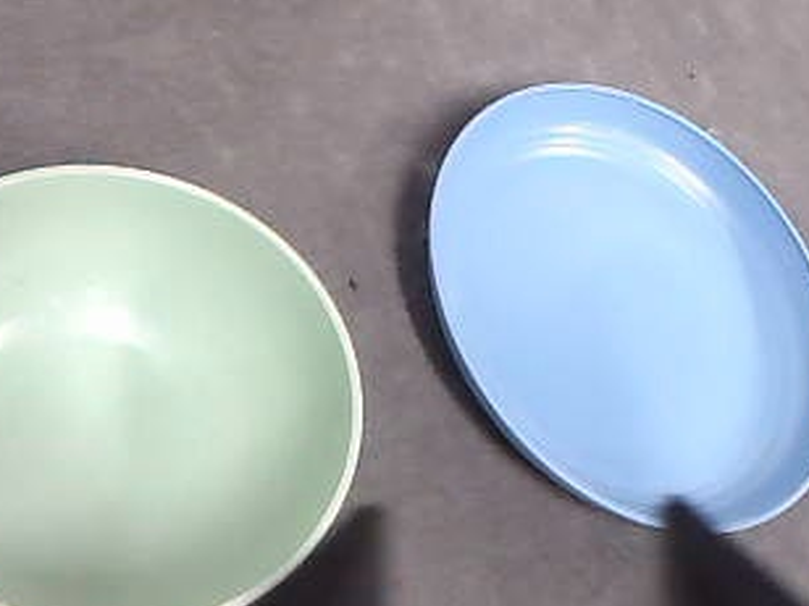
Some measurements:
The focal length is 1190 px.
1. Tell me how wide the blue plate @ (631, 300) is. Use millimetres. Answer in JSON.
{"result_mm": 197}
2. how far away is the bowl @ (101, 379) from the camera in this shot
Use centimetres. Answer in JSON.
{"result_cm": 37.1}
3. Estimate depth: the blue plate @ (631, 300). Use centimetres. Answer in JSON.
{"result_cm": 50.1}
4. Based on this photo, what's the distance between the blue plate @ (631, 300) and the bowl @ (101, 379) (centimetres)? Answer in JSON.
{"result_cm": 22.0}
